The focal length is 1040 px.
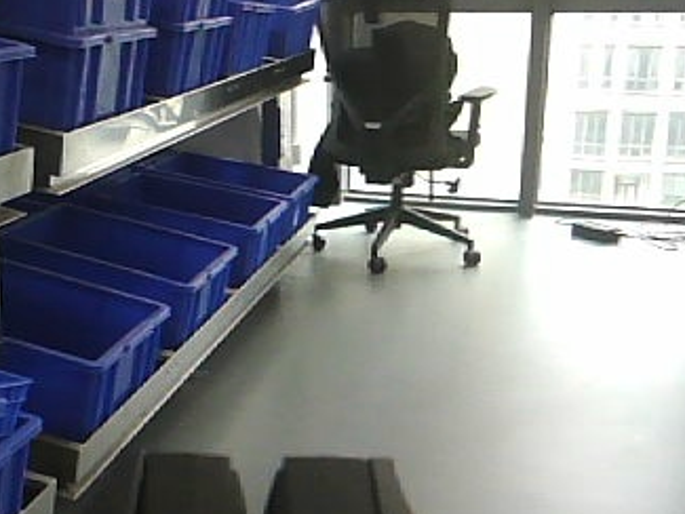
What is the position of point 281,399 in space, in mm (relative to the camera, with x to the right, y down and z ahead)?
(-155, 362, 2636)

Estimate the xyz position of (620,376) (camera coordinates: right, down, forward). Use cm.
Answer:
(74.5, 32.5, 292.6)

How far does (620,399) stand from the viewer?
277.8 cm

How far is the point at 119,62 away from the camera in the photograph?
1681 millimetres

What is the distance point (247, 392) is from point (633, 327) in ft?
4.275

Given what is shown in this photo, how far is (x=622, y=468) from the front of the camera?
240.1cm

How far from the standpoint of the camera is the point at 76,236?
99.53 inches

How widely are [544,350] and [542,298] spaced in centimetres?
47.4

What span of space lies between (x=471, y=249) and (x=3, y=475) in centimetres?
271.1

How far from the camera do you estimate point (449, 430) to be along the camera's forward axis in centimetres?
253.3

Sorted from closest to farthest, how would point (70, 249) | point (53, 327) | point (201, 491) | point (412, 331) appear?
point (201, 491)
point (53, 327)
point (70, 249)
point (412, 331)

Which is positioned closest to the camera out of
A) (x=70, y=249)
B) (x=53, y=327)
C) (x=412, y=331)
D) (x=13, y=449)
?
(x=13, y=449)

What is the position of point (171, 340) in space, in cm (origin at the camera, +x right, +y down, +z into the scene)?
(-37.2, 18.2, 224.6)

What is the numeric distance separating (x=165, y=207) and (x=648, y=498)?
1526 millimetres

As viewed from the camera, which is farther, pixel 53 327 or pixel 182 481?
pixel 53 327

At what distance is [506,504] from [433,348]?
885mm

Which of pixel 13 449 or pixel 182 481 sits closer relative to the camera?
pixel 182 481

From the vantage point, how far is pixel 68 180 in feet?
5.122

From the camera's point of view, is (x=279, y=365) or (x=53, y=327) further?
(x=279, y=365)

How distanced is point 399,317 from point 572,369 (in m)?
0.585

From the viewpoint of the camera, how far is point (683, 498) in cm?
228.3

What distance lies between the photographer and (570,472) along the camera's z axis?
236.3 cm

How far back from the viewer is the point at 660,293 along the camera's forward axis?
362.1 centimetres
